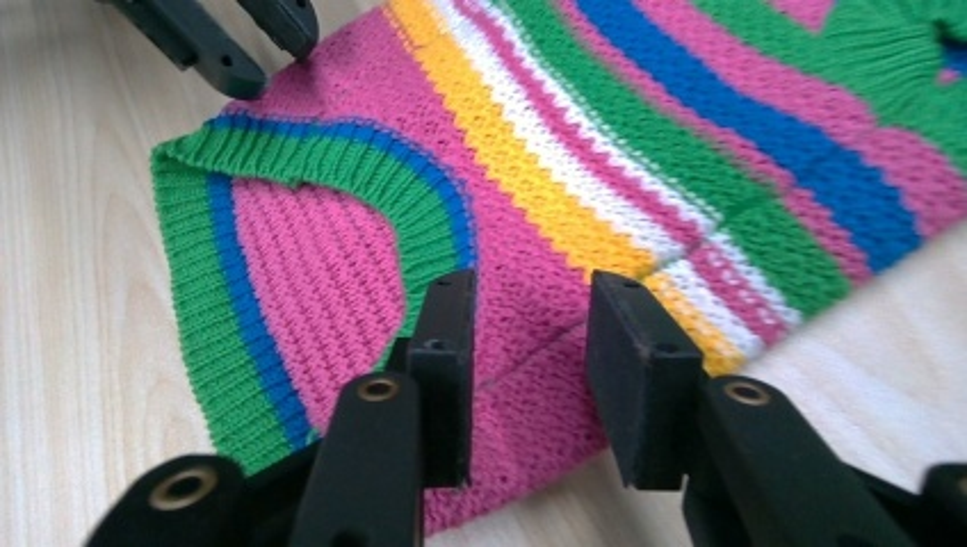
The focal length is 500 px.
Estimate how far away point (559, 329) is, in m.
0.103
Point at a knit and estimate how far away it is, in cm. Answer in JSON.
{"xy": [705, 147], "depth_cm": 12.8}
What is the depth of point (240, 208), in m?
0.161
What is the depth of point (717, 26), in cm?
14.3
